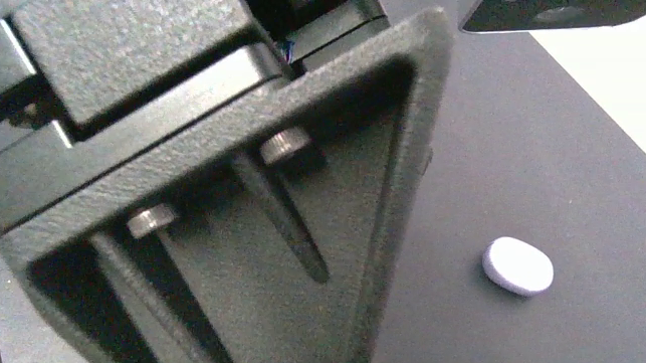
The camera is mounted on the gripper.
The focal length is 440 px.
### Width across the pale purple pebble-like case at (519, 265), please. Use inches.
Around 2.4 inches across.

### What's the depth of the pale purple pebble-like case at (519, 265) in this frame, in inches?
14.8 inches from the camera.

